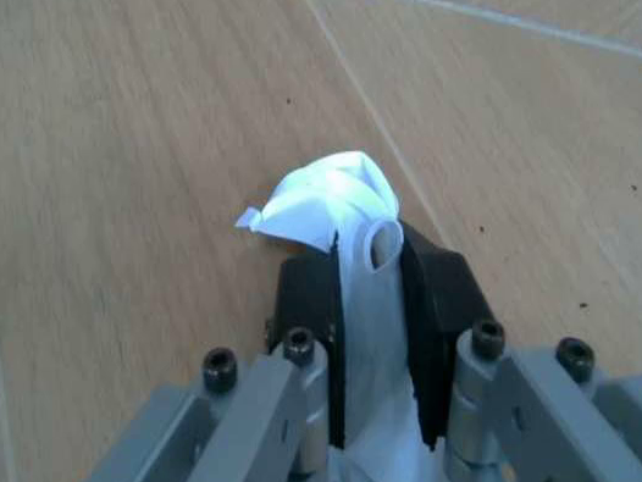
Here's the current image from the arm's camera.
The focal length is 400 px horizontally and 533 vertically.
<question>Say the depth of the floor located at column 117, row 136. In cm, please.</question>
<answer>Around 16.4 cm.</answer>
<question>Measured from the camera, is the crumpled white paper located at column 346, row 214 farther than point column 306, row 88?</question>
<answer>nope</answer>
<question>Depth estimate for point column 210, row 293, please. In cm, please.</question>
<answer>I'd say 14.2 cm.</answer>
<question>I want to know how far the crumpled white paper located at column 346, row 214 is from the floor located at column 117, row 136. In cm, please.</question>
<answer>About 10.4 cm, straight-line.</answer>
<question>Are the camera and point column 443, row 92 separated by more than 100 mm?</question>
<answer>yep</answer>
